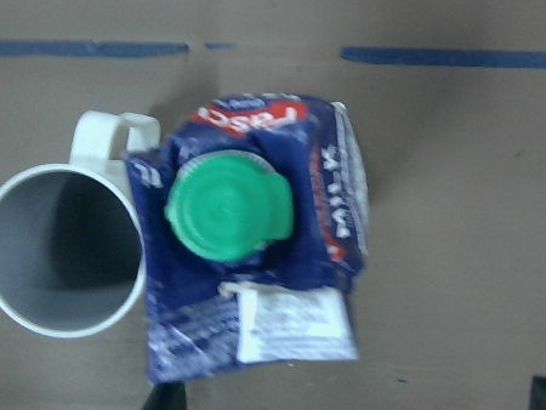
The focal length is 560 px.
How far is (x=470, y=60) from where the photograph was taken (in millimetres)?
323

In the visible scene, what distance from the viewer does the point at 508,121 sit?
0.33 meters

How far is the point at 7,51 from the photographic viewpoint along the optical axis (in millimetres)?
357

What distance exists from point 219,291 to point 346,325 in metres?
0.04

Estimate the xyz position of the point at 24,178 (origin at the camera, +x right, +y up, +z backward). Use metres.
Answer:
(-0.114, 0.012, -0.269)

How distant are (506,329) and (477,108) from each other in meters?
0.14

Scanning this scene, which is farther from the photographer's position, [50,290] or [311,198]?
[50,290]

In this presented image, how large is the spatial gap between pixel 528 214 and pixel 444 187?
5.4 centimetres

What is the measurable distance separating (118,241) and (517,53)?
26.6 centimetres

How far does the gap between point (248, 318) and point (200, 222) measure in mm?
32

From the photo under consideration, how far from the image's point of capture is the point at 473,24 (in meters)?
0.32

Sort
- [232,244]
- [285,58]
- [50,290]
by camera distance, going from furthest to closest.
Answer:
[285,58]
[50,290]
[232,244]

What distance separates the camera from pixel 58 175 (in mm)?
289

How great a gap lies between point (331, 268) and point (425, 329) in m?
0.21

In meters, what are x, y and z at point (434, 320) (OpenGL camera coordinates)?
(0.102, -0.073, -0.351)

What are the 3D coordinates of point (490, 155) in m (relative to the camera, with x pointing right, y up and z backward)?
(0.132, 0.030, -0.330)

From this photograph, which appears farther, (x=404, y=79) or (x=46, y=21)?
(x=46, y=21)

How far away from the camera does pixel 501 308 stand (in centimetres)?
34.4

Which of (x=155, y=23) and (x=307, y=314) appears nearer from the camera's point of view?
(x=307, y=314)

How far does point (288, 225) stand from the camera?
0.547 feet

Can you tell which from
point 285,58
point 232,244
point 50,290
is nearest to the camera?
point 232,244

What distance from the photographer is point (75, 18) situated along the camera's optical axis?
348 millimetres

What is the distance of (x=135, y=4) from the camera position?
342 mm
